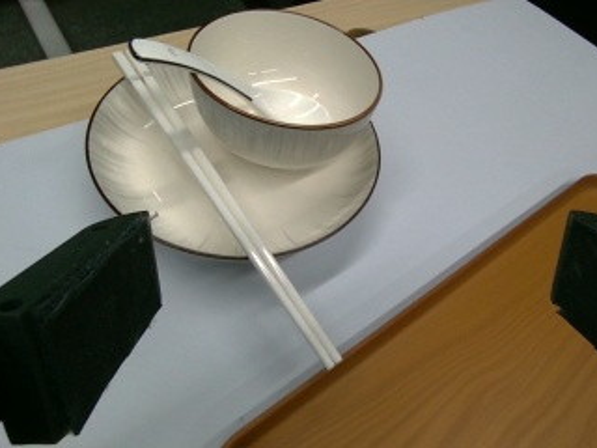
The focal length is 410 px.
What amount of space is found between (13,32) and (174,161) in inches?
52.12

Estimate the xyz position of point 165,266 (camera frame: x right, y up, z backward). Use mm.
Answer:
(-75, -24, -237)

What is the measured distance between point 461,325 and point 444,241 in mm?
60

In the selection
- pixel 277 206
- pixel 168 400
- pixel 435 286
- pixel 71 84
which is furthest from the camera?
pixel 71 84

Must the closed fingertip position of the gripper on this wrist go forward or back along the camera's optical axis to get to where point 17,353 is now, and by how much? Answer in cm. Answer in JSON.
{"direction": "back", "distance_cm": 5.1}

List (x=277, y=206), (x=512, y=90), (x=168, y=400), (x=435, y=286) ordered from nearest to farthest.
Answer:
(x=168, y=400)
(x=435, y=286)
(x=277, y=206)
(x=512, y=90)

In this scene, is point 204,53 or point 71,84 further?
point 71,84

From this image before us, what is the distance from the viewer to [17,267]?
22.8cm

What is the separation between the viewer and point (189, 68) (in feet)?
0.70

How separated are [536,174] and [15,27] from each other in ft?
4.88

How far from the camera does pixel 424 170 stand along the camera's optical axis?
0.999 ft

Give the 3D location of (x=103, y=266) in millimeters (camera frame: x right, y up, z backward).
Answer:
(-34, -7, -74)

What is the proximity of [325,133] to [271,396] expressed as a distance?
0.14 meters

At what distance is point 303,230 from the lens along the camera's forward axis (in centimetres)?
24.9

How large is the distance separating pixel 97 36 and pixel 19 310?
1.45 metres

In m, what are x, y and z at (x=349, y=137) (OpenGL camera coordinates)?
(0.030, 0.050, -0.231)

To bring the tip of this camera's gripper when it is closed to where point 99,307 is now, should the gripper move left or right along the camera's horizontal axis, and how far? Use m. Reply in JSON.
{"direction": "left", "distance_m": 0.053}

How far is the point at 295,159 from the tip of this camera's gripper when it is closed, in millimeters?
131

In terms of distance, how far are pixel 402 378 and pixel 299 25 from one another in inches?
9.02

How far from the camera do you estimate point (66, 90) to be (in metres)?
0.33

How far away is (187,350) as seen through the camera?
21.3 cm

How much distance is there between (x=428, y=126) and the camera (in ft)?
1.10

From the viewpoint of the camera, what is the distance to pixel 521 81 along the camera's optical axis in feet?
1.29

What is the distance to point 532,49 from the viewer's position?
0.43 m

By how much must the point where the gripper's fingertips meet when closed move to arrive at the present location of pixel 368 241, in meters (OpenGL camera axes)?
(0.028, -0.010, -0.152)

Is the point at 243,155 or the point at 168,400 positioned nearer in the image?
the point at 168,400
